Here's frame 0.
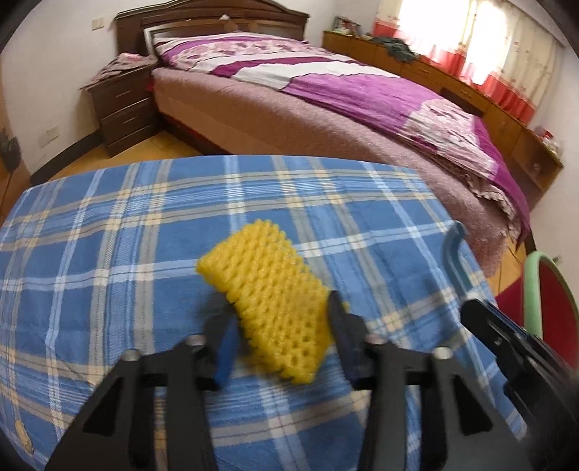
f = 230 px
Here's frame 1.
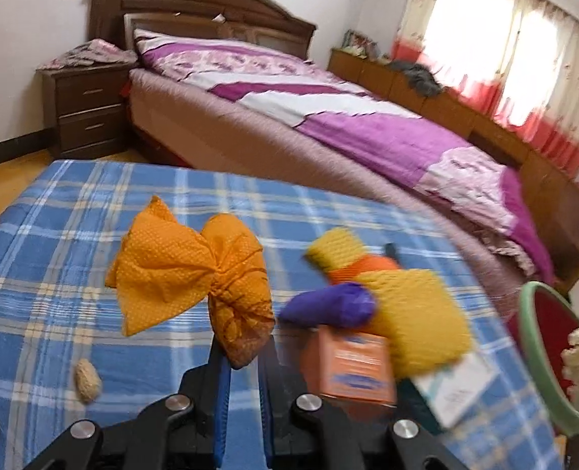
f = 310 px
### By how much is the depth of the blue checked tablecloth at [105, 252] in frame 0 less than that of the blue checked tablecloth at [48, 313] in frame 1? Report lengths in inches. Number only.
1.4

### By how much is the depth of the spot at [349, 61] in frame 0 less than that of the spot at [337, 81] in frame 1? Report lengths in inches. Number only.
29.0

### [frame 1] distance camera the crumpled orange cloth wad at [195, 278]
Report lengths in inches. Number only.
3.7

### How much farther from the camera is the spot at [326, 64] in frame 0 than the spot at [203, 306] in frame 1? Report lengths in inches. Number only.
34.8

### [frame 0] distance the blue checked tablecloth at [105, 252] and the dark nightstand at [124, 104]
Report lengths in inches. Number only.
56.5

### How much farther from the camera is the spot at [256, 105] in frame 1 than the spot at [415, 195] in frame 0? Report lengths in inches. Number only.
33.3

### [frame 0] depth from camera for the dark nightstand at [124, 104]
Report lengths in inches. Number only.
36.9

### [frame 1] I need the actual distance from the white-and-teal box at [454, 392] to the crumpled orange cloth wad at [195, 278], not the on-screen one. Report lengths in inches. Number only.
7.7

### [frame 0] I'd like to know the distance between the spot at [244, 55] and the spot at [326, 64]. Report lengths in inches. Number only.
20.3

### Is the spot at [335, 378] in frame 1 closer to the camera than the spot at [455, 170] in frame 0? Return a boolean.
True

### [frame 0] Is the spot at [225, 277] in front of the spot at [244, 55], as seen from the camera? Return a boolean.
True

